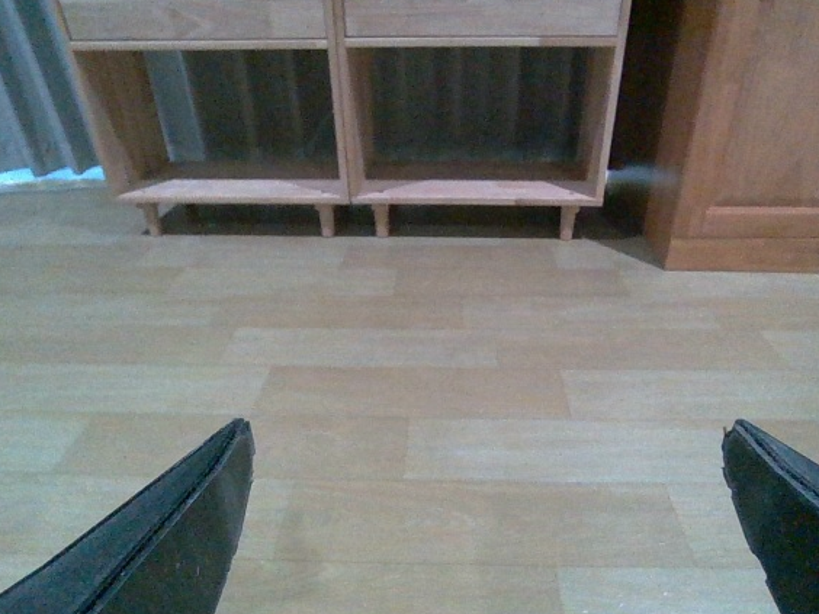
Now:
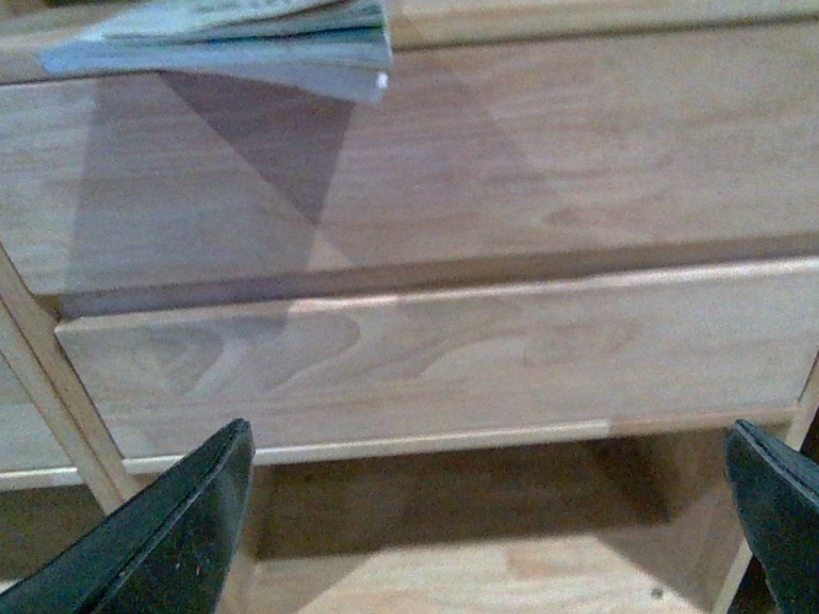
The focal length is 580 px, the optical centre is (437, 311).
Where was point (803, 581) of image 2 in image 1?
on the gripper
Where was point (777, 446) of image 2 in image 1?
on the gripper
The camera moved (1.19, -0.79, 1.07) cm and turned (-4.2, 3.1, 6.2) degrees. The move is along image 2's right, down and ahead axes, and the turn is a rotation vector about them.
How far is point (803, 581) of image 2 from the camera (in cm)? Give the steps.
Same point in image 1: it moves with the camera, so can't triangulate
Estimated depth: about 8.2 cm
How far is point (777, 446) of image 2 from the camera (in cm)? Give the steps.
Same point in image 1: it moves with the camera, so can't triangulate
Estimated depth: about 9.1 cm
